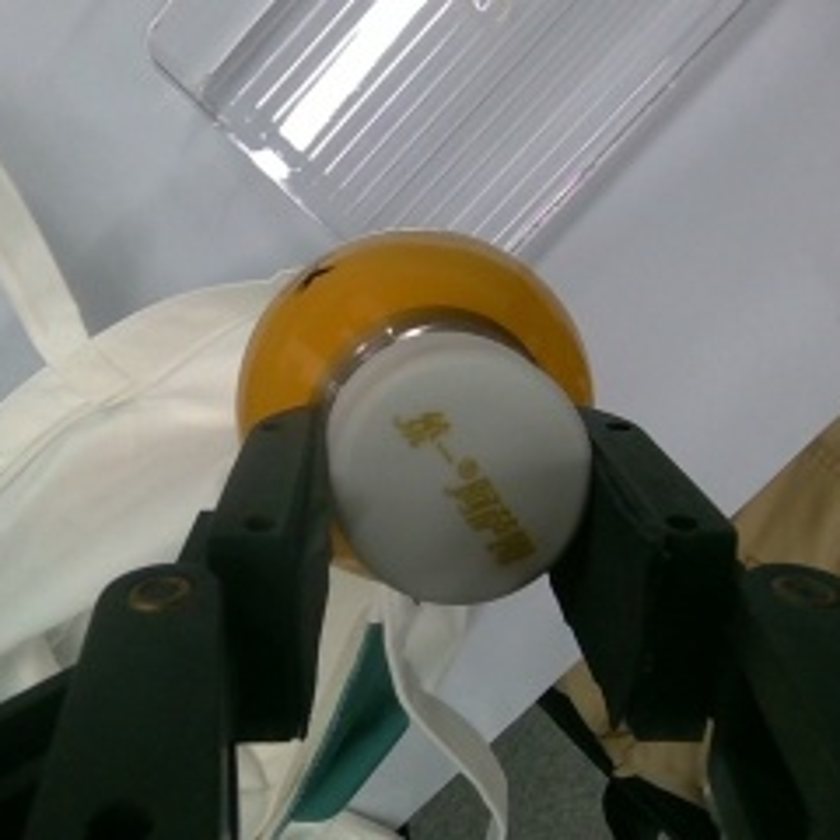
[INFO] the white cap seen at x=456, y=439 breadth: 1.2 inches
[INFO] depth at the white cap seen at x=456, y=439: 3.5 inches
